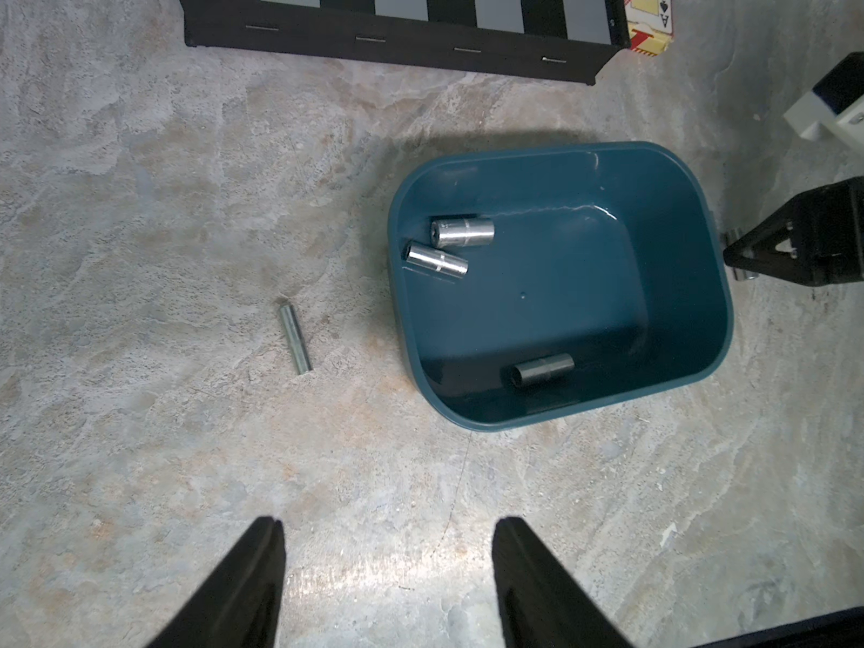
Figure out the distance from the fingertips to the shorter socket located at (533, 372).
A: 12.6cm
B: 21.3cm
=> B
